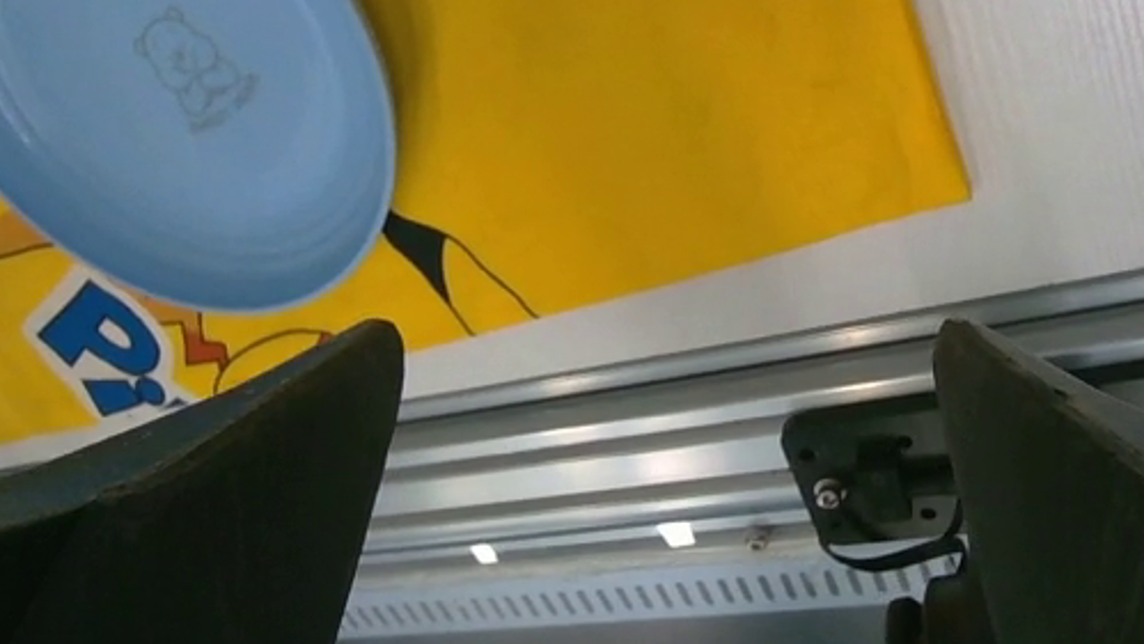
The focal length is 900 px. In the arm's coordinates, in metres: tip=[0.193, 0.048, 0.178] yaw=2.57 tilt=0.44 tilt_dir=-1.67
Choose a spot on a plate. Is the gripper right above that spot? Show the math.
Plate: pixel (161, 49)
Going straight down, the gripper lands at: (778, 34)
Gap right in the picture ≈ -0.236 m
Gap up in the picture ≈ -0.022 m
Picture right, in the arm's axes = (cos(yaw), sin(yaw)) = (cos(2.57), sin(2.57)) = (-0.841, 0.541)
Picture up, in the arm's axes = (-sin(yaw), cos(yaw)) = (-0.541, -0.841)
Move = gap right × picture right + gap up × picture up = -0.236 × (-0.841, 0.541) + (-0.022) × (-0.541, -0.841) = (0.210, -0.109) m
Goal = tip + move = (0.193, 0.048) + (0.210, -0.109) = (0.403, -0.061) m
Length of the move = √(0.210² + (-0.109)²) = 0.237 m
Lined up (within 0.02 m)? 0.237 ≥ 0.02, so no
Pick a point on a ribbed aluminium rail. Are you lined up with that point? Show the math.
Ribbed aluminium rail: pixel (872, 381)
Going straight down, the gripper lands at: (778, 34)
Gap right in the picture ≈ 0.045 m
Gap up in the picture ≈ -0.139 m
Picture right, in the arm's axes = (cos(yaw), sin(yaw)) = (cos(2.57), sin(2.57)) = (-0.841, 0.541)
Picture up, in the arm's axes = (-sin(yaw), cos(yaw)) = (-0.541, -0.841)
Move = gap right × picture right + gap up × picture up = 0.045 × (-0.841, 0.541) + (-0.139) × (-0.541, -0.841) = (0.037, 0.141) m
Goal = tip + move = (0.193, 0.048) + (0.037, 0.141) = (0.230, 0.189) m
Length of the move = √(0.037² + 0.141²) = 0.146 m
Lined up (within 0.02 m)? 0.146 ≥ 0.02, so no
